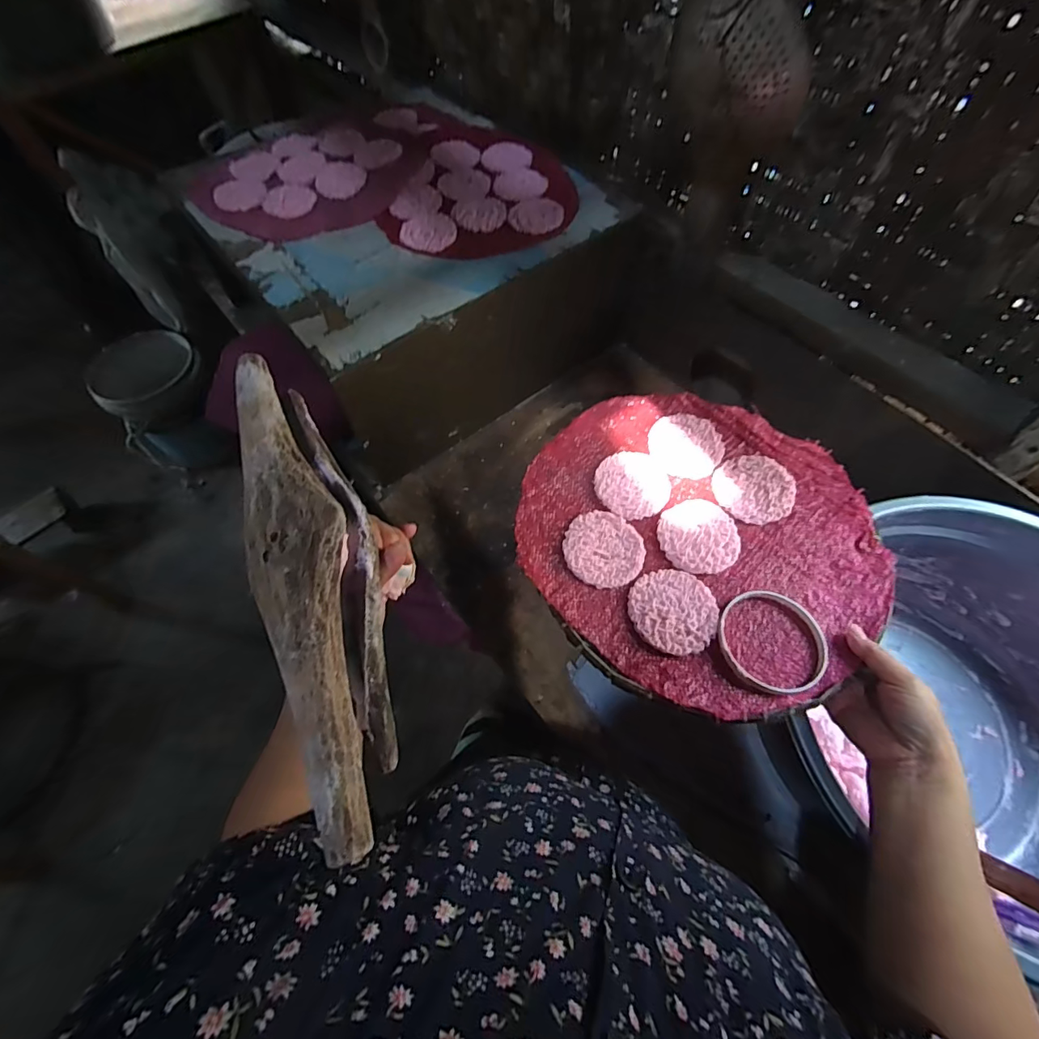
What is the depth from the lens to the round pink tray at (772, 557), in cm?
47.4
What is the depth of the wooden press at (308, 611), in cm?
28.2
